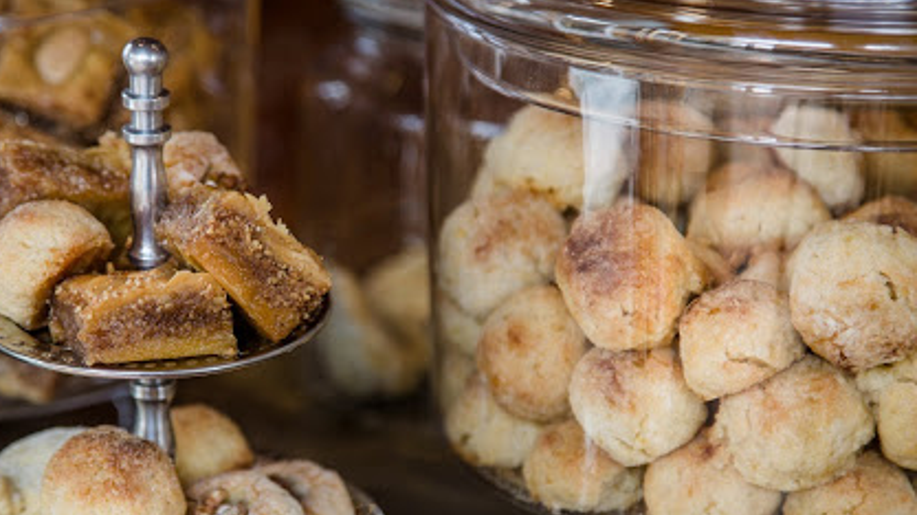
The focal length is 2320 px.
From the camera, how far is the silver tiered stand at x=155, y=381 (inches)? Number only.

31.6

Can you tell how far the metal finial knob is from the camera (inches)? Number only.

30.2

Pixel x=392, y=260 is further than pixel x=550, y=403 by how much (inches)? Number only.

11.6

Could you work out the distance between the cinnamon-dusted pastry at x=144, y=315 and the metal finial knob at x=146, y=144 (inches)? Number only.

2.3

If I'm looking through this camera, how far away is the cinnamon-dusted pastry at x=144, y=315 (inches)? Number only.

29.5

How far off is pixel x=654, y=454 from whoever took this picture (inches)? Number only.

30.9

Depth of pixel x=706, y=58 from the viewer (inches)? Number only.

29.5

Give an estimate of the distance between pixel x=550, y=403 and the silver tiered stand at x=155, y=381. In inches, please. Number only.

5.4

